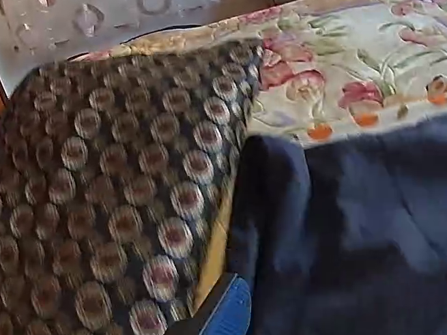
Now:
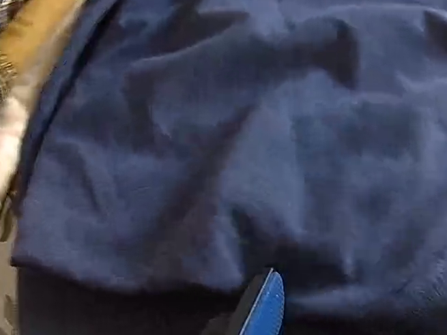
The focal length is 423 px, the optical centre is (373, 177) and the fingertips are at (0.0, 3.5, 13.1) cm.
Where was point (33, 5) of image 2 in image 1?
[206, 257]
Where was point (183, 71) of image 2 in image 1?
[364, 316]
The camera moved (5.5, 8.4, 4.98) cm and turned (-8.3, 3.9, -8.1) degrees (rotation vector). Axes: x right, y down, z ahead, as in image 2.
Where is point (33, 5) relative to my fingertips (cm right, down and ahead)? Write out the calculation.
Match in image 1: (206, 257)
Lens distortion: too large to triangulate
Depth by eye ≈ 13.0 cm
Right of the camera ≈ -15.2 cm
Down from the camera ≈ -7.7 cm
Offset = (right, down, depth) - fingertips = (-15.2, -7.7, 13.0) - (0.0, 3.5, 13.1) = (-15.2, -11.2, -0.1) cm
Between the fingers? no
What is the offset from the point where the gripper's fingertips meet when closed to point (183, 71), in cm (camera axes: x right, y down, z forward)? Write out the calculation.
Match in image 1: (364, 316)
Lens distortion: too large to triangulate
Depth by eye ≈ 15.9 cm
Right of the camera ≈ -7.9 cm
Down from the camera ≈ -4.4 cm
Offset = (right, down, depth) - fingertips = (-7.9, -4.4, 15.9) - (0.0, 3.5, 13.1) = (-7.9, -7.9, 2.8) cm
Between the fingers? no
